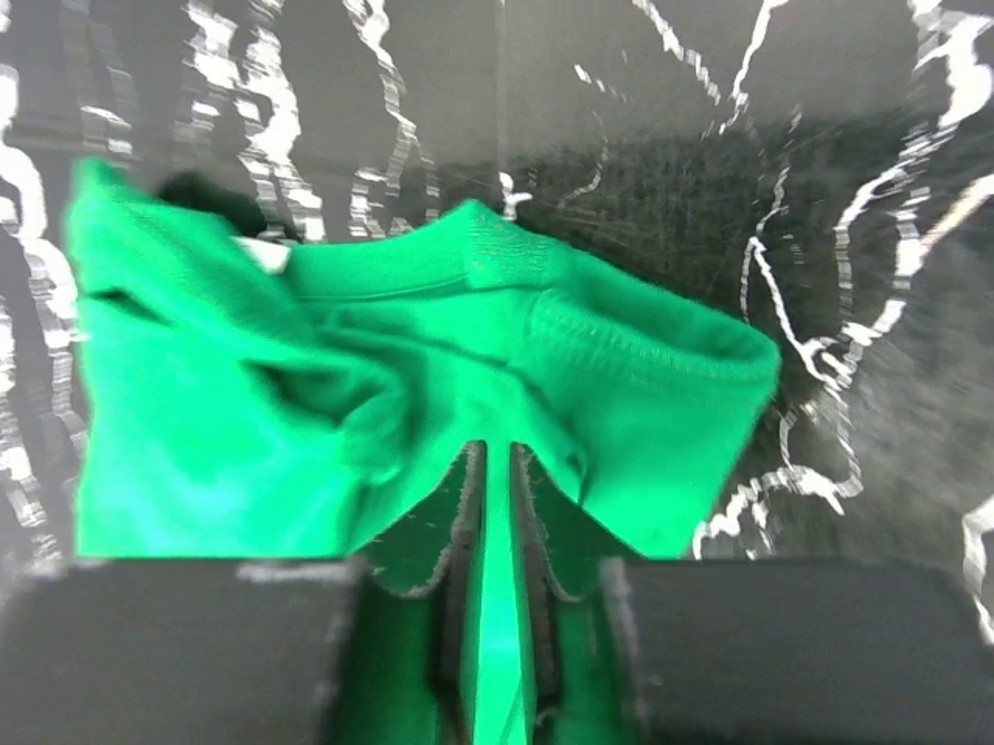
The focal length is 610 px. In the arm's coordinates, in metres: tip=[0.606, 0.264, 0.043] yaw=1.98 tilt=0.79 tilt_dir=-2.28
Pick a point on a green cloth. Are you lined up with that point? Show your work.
Green cloth: pixel (281, 412)
Spot straight below the gripper: (515, 445)
Error right in the image ≈ -0.071 m
Error up in the image ≈ 0.005 m
Image right, in the arm's axes = (cos(yaw), sin(yaw)) = (cos(1.98), sin(1.98)) = (-0.398, 0.917)
Image up, in the arm's axes = (-sin(yaw), cos(yaw)) = (-0.917, -0.398)
Move = error right * image right + error up * image up = -0.071 * (-0.398, 0.917) + 0.005 * (-0.917, -0.398) = (0.024, -0.067) m
Goal = tip + move = (0.606, 0.264) + (0.024, -0.067) = (0.630, 0.197) m
Length of the move = sqrt(0.024^2 + (-0.067)^2) = 0.071 m
Lined up (within 0.02 m)? 0.071 >= 0.02, so no
